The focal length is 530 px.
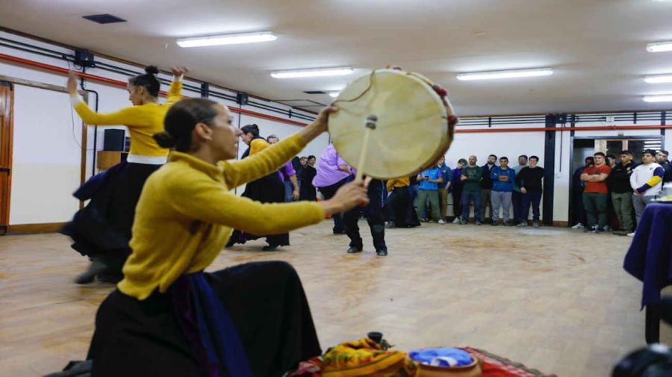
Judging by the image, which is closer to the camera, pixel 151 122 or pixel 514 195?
pixel 151 122

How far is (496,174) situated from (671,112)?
4.40 metres

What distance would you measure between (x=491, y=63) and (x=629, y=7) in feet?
9.75

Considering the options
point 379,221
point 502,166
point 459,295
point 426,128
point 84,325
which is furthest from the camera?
point 502,166

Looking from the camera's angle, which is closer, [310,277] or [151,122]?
[151,122]

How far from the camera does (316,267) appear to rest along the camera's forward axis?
4.93 metres

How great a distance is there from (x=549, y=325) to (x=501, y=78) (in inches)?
294

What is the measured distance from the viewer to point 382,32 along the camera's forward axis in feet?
23.5

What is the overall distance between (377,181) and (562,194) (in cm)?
901

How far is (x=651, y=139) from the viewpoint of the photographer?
12.8 metres

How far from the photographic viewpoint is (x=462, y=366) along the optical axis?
191cm

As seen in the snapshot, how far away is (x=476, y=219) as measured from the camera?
1299 cm

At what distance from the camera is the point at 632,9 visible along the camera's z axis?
5.89 meters

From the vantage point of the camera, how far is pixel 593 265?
5.65 m

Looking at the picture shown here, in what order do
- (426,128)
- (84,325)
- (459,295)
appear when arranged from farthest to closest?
(459,295) → (84,325) → (426,128)

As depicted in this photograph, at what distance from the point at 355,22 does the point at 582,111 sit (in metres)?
8.79

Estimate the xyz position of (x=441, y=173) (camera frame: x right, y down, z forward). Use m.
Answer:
(2.59, -0.37, 12.95)

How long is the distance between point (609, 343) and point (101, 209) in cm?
308

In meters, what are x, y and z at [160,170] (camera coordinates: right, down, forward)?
(-0.54, -0.05, 1.62)

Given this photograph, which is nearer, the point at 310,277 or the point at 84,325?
the point at 84,325

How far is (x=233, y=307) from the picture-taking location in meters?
1.75

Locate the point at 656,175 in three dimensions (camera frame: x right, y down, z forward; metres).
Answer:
(5.58, -0.22, 9.22)

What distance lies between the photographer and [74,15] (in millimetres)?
6816
